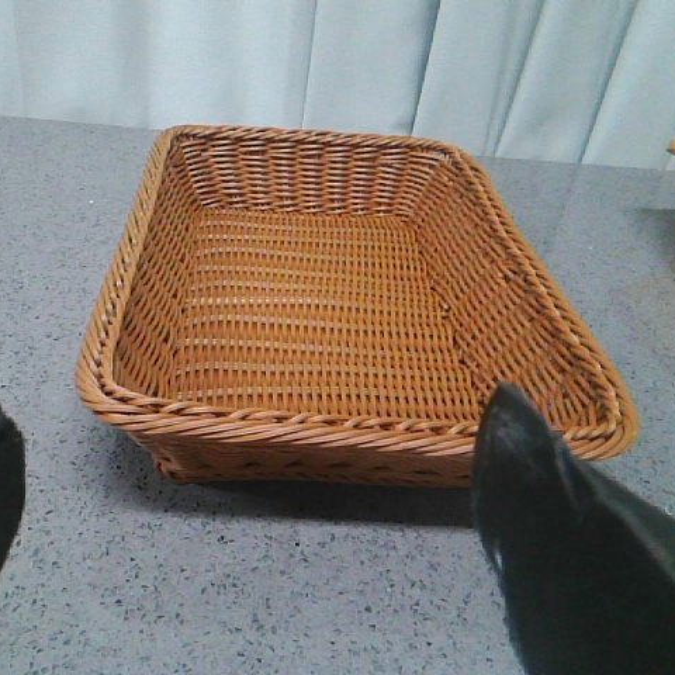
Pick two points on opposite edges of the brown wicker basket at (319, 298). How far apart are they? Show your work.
Real size ≈ 24.3 cm
Edge pixels: (95, 303), (571, 308)
Size in the image = √((571 - 95)² + (308 - 303)²) = 476 px
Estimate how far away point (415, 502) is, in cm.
33.0
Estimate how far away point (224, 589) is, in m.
0.283
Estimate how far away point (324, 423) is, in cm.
27.3
